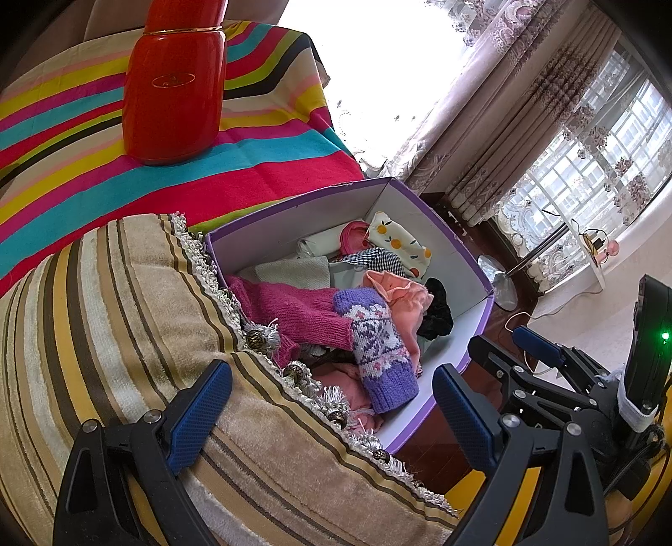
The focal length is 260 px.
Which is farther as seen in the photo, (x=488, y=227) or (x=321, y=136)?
(x=488, y=227)

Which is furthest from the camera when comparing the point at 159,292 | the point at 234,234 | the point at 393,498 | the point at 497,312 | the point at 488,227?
the point at 488,227

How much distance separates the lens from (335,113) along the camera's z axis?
82.9 centimetres

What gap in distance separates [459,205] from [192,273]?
1.79 m

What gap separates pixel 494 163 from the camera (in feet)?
3.90

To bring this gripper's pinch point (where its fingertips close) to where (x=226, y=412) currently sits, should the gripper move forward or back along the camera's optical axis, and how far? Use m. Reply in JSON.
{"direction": "back", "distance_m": 0.044}

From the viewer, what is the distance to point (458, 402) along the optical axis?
77mm

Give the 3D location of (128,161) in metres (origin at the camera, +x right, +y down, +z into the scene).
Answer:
(-0.240, -0.149, 0.204)

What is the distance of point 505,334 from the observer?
4.123 ft

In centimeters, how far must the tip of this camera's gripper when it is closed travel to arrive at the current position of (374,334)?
10.9

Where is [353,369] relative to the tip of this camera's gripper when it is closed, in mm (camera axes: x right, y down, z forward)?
(20, 42, 104)

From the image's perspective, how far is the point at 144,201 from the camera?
202 mm

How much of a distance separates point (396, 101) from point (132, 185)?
1.12m

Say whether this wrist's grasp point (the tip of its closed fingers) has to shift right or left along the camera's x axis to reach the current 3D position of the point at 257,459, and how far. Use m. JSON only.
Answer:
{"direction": "left", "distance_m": 0.027}

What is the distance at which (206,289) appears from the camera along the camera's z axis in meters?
0.13

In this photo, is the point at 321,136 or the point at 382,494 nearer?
the point at 382,494

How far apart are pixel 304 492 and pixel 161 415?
0.06 meters

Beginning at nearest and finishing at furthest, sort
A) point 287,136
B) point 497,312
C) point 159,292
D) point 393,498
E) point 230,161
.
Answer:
point 393,498 < point 159,292 < point 230,161 < point 287,136 < point 497,312

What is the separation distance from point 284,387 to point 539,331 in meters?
1.69

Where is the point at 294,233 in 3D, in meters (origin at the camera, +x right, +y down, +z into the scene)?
(-0.044, -0.062, 0.287)

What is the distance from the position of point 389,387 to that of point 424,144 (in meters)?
1.07

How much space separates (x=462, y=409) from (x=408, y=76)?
118.3 cm

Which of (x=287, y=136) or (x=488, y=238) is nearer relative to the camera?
(x=287, y=136)

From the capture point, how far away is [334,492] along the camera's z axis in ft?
0.26

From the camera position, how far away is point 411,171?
1.08 meters

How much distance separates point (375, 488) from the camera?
8.6 cm

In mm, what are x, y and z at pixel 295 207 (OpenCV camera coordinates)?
(-39, -83, 256)
